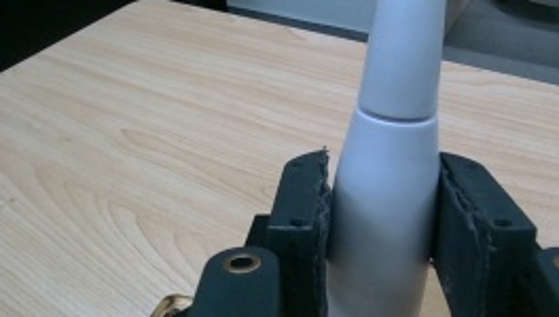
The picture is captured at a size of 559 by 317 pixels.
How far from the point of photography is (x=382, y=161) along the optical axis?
0.086m

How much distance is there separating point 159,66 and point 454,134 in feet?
0.830

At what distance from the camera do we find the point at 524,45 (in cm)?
147.7

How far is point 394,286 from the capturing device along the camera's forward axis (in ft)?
0.302

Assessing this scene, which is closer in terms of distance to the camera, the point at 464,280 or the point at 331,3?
the point at 464,280

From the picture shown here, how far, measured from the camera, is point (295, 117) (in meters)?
0.334

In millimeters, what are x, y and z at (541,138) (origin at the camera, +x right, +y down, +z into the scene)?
(174, -13, 286)

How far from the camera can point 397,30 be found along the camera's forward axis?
0.268ft

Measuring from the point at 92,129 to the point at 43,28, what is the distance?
113.0 cm

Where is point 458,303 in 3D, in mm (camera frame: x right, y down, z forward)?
(33, 27, 80)

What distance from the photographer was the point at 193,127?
339 millimetres

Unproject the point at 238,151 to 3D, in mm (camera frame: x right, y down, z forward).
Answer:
(-26, -5, 314)

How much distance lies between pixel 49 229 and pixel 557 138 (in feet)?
1.050

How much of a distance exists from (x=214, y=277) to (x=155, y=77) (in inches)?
13.88

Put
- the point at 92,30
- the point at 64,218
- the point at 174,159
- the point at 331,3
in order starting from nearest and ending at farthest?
the point at 64,218, the point at 174,159, the point at 92,30, the point at 331,3

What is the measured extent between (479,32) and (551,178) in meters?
1.498

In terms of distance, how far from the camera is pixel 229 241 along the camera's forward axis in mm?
258

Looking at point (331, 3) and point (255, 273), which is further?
point (331, 3)

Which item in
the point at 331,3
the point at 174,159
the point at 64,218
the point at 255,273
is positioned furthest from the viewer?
the point at 331,3

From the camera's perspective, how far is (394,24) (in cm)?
8.2

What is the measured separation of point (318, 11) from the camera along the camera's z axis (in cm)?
152.4

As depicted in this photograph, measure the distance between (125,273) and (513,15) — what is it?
5.875ft

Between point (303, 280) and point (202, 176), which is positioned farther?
point (202, 176)
